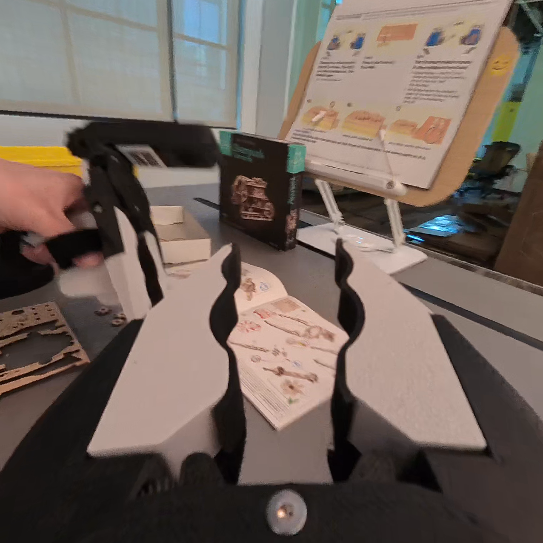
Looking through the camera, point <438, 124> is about forty-four centimetres away.
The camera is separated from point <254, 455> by twenty-three centimetres.
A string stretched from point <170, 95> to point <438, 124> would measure three hundred twenty-two centimetres.
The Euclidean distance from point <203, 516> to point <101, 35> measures three hundred forty centimetres.
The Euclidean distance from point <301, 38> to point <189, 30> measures one hundred eleven centimetres.
